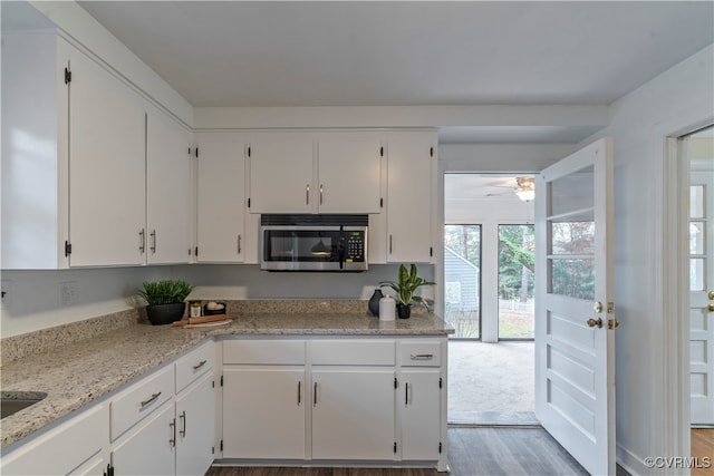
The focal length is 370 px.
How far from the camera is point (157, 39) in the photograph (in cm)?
179

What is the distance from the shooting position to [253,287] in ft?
9.60

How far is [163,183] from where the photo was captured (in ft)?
7.43

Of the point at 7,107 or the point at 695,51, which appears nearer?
the point at 7,107

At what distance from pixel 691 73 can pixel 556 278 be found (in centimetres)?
142

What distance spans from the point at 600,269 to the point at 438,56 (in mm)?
1485

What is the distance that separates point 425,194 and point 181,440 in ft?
6.74

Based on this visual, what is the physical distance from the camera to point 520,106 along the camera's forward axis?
256 cm

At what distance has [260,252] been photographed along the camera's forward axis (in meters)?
2.57

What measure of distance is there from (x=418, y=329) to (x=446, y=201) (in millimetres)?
3921

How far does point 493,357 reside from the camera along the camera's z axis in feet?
16.6

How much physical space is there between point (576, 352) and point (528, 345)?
145 inches

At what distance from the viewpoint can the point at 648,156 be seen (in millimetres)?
2172

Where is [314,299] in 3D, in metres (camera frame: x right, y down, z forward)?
(-0.34, 0.48, 2.88)

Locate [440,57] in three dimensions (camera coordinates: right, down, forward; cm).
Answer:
(43, -94, 192)

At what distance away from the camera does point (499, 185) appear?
15.9 feet

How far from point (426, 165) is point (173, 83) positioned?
172cm

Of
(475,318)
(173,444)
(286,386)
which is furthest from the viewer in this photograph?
(475,318)

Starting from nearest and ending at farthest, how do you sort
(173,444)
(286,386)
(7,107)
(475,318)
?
(7,107), (173,444), (286,386), (475,318)

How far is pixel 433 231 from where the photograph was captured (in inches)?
103

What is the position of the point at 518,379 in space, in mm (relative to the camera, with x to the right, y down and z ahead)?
(1807, 1588, 4137)

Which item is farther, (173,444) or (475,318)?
(475,318)

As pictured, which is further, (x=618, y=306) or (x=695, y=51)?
(x=618, y=306)
